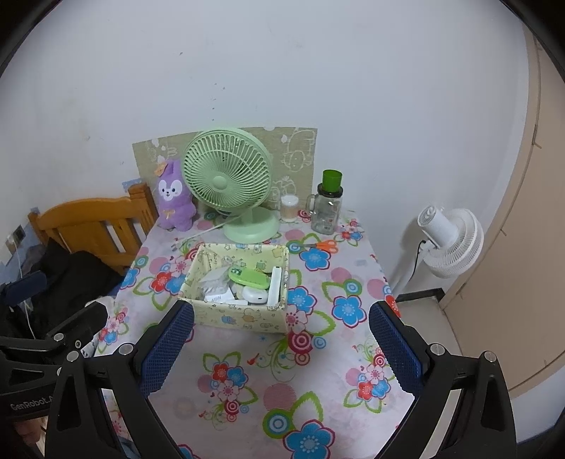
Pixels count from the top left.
- I want to know how far the point at (316, 403) is from the camera.
- The point at (316, 403) sits about 30.1 centimeters away.
- Guess how far the point at (418, 278) is from the lens.
- I'd estimate 114.2 centimeters.
- How far is the point at (412, 361) to the point at (368, 136)?
- Looks like 68.9 centimeters.
- If I'm looking through this camera, how far away is the point at (368, 136)?
- It's 59.0 centimeters away.
- What's the spatial distance between the point at (418, 278) and the point at (270, 246)?
- About 113.0 centimeters apart.
- Distance of the point at (270, 246) from the lens?
- Maybe 46.0 centimeters.
- I want to know how far the point at (456, 231) is from the camera.
- Maybe 60.7 centimeters.
- Tell me the distance from the camera to the point at (307, 266).
- It's about 55.1 centimeters away.
